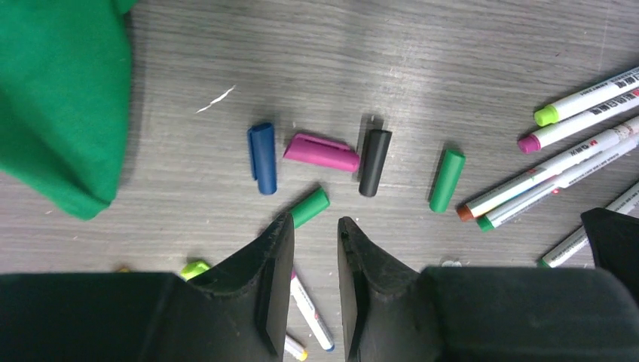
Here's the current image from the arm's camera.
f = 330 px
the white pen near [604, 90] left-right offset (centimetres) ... right: 15.4
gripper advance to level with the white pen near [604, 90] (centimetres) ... 6.5
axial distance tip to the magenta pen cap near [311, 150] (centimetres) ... 4.3
